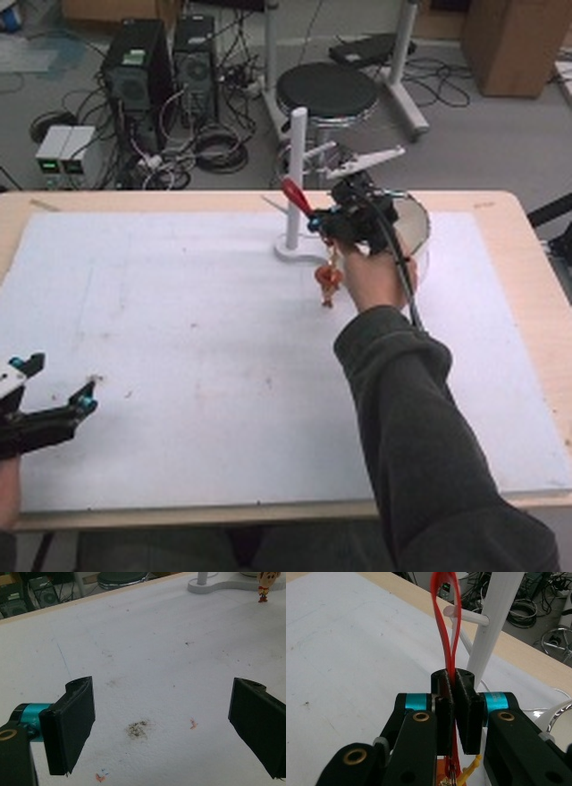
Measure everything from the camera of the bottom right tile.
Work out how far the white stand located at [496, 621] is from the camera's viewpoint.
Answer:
14.8 centimeters
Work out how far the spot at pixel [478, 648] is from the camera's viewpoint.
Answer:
17.7 centimeters
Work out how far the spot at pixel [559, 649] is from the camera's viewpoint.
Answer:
110.0 centimeters
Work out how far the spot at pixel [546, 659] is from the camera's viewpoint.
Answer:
31.7 centimeters
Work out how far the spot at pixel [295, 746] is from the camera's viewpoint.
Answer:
22.6 centimeters
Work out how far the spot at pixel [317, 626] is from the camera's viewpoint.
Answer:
34.0 centimeters
